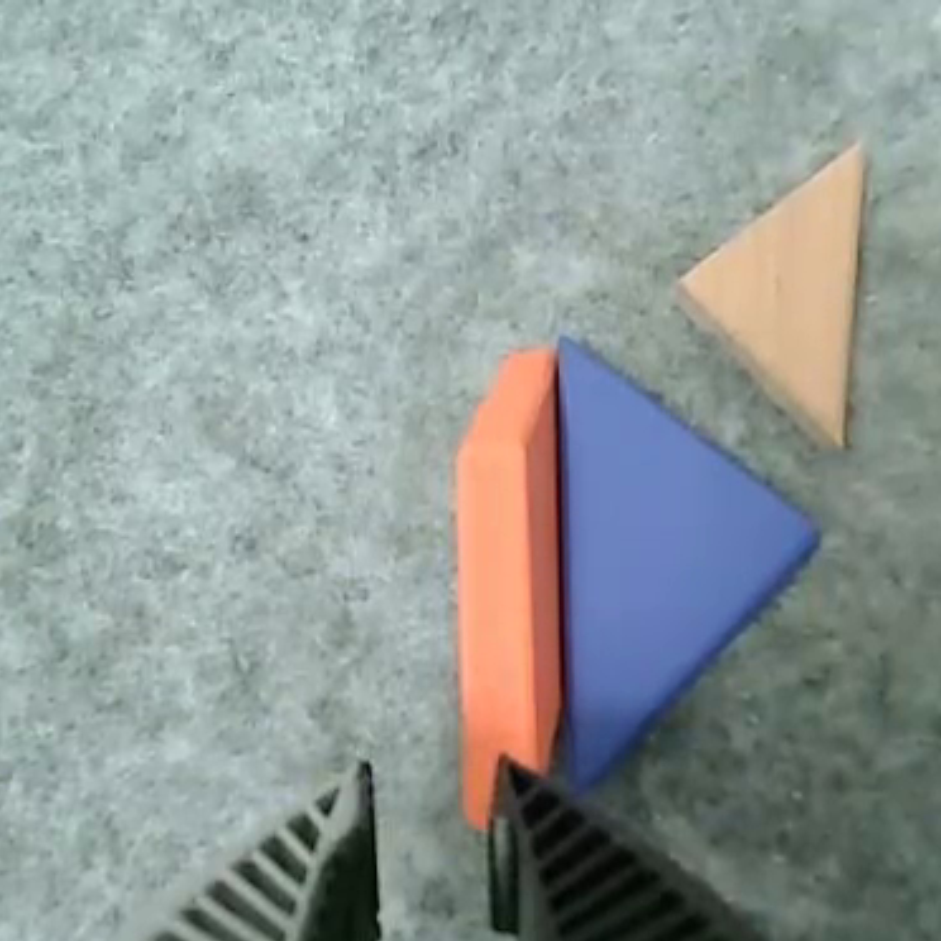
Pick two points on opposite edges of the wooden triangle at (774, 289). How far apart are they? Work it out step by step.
Real size ≈ 2.3 cm
Opposite edges: (679, 283), (855, 295)
Size in pixels = √((855 - 679)² + (295 - 283)²) = 176 px
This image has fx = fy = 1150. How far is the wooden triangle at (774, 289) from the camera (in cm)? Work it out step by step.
Distance = focal length · real size / size in pixels = 1150 · 2.3 / 176 = 15.0 cm
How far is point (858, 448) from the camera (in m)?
0.153
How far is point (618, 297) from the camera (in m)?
0.165
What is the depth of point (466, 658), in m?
0.138
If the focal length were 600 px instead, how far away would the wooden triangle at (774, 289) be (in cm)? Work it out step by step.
Distance = focal length · real size / size in pixels = 600 · 2.3 / 176 = 7.8 cm
